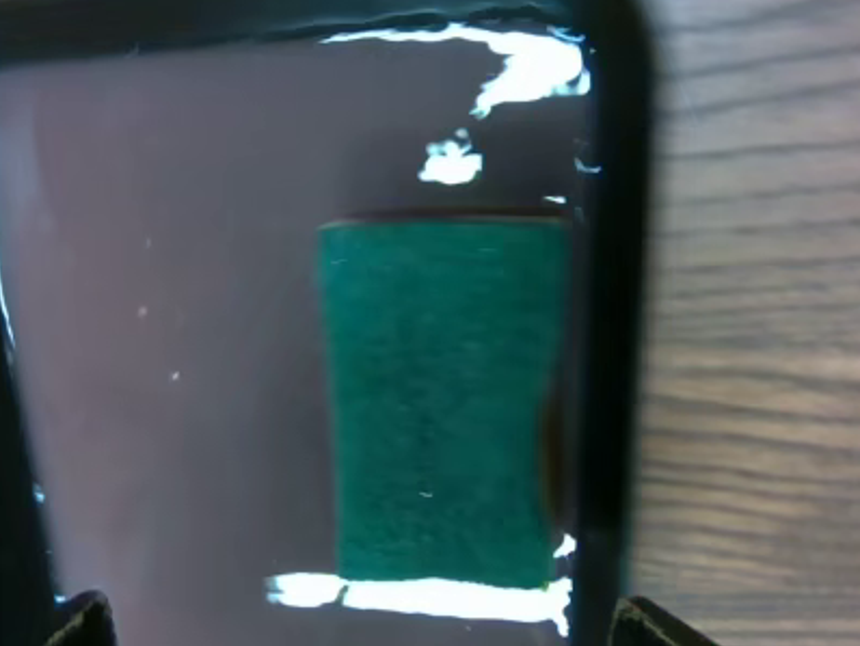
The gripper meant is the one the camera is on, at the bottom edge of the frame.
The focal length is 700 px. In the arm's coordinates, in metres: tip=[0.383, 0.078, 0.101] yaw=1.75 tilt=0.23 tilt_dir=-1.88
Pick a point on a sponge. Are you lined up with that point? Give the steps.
Sponge: pixel (444, 288)
Where the gripper would land: (426, 419)
Error right in the image ≈ 0.004 m
Error up in the image ≈ 0.032 m
Image right, in the arm's axes = (cos(yaw), sin(yaw)) = (cos(1.75), sin(1.75)) = (-0.178, 0.984)
Image up, in the arm's axes = (-sin(yaw), cos(yaw)) = (-0.984, -0.178)
Move = error right × image right + error up × image up = 0.004 × (-0.178, 0.984) + 0.032 × (-0.984, -0.178) = (-0.032, -0.002) m
Target = tip + move = (0.383, 0.078) + (-0.032, -0.002) = (0.351, 0.076) m
Distance to move = √((-0.032)² + (-0.002)²) = 0.032 m
Lined up (within 0.02 m)? 0.032 ≥ 0.02, so no
